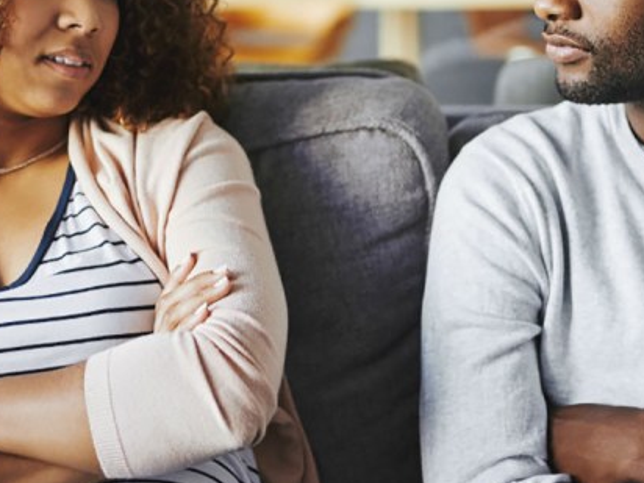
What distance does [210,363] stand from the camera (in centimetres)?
133

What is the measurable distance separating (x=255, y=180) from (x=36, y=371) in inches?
15.0

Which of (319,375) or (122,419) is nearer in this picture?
(122,419)

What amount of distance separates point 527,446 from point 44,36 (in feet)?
2.14

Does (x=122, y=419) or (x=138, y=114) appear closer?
(x=122, y=419)

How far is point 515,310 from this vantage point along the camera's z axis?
143cm

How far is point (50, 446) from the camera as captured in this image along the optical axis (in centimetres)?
132

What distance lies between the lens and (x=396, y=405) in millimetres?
1637

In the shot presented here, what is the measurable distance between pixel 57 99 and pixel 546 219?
1.72 ft

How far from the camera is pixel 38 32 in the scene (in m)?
1.50

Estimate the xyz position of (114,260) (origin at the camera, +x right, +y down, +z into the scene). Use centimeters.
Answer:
(-21, 2, 145)

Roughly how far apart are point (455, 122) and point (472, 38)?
4.17 m

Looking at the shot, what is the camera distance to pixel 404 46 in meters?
4.81

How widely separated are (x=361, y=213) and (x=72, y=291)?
0.37 m

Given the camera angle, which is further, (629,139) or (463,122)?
(463,122)

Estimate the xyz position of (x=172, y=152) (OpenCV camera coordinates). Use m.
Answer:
(-0.16, -0.09, 1.51)

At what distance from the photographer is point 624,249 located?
1448mm

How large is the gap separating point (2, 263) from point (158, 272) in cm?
16

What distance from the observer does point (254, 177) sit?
164 centimetres

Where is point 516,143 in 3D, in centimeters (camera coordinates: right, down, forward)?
(21, -11, 152)

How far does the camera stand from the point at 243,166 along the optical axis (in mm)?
1546
